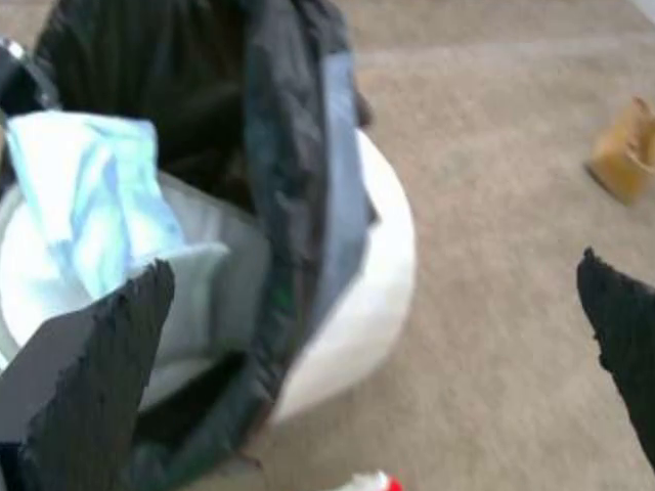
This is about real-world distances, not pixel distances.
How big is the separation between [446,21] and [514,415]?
701 mm

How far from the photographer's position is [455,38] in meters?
1.050

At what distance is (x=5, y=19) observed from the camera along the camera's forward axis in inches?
31.69

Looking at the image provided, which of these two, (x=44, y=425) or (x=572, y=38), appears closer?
(x=44, y=425)

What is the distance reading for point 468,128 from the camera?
89.6 centimetres

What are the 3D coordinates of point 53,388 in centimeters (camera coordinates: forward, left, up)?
(8.0, 4.4, -1.7)

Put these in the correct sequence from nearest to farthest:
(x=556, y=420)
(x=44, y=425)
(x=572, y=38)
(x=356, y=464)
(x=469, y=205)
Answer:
1. (x=44, y=425)
2. (x=356, y=464)
3. (x=556, y=420)
4. (x=469, y=205)
5. (x=572, y=38)

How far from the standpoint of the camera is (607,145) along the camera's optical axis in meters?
0.877

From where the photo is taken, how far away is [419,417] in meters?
0.576

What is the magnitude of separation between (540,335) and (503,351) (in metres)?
0.069

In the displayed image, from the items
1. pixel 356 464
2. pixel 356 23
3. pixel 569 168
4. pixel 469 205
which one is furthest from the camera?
pixel 356 23

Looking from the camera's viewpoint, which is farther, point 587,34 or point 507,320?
point 587,34

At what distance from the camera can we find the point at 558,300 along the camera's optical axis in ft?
2.357

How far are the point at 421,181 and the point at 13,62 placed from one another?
0.578m

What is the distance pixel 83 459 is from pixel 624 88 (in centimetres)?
125.5

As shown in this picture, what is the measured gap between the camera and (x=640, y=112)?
2.976 feet

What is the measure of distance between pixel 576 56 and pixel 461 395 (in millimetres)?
792

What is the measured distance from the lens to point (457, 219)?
767 mm

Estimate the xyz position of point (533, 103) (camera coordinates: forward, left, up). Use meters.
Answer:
(0.983, -0.407, 0.209)

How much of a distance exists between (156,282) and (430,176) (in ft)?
2.370

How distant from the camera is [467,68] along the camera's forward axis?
99.8cm

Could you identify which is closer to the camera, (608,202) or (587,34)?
(608,202)

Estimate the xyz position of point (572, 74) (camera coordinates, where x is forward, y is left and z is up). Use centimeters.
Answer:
(107.2, -52.8, 27.6)
